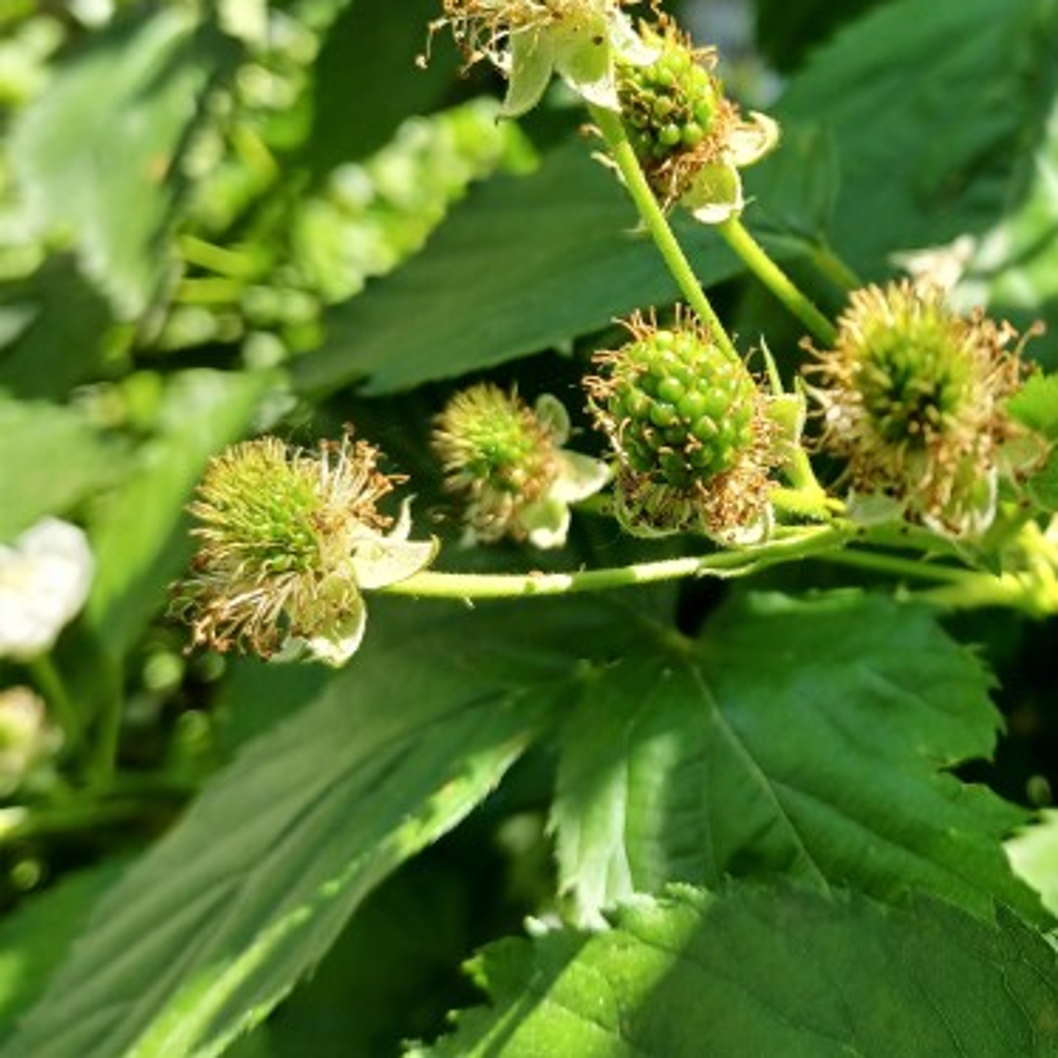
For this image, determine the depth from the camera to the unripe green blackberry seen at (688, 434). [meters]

Around 0.171 m

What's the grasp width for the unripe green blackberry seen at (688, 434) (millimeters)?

Around 11 mm

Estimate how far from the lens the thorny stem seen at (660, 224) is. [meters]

Around 0.178 m

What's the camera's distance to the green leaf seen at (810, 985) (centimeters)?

Around 16.9 cm

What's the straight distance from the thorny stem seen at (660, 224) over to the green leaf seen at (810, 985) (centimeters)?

Around 4.8 cm

